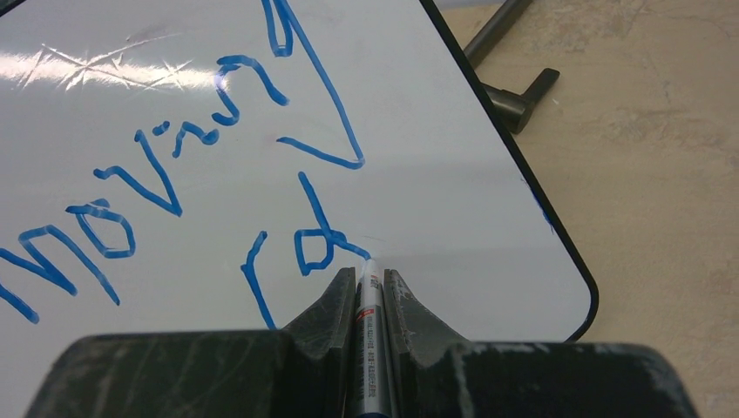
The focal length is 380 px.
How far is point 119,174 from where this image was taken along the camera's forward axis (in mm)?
158

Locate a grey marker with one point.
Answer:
(368, 340)

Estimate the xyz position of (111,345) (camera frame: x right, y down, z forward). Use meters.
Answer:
(-0.024, 0.012, 0.034)

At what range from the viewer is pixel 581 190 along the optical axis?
0.297m

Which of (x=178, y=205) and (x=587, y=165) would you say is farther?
(x=587, y=165)

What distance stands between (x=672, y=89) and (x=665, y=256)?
0.156 metres

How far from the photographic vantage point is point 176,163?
0.523 ft

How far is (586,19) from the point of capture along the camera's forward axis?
374 millimetres

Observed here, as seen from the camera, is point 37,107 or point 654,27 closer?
point 37,107

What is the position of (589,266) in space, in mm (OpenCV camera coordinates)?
(153, 37, 270)

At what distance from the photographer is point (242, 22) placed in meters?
0.158

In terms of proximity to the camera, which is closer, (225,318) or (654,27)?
(225,318)

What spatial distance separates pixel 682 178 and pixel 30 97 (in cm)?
39.4

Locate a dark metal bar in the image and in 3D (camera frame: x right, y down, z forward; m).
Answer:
(512,105), at (0.114, -0.091, 0.314)

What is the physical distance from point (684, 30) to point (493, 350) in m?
0.450

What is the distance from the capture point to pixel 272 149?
0.160m

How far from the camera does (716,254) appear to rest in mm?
256

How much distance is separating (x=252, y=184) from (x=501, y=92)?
24.5cm

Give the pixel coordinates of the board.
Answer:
(437, 200)

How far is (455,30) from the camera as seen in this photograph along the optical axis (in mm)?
406
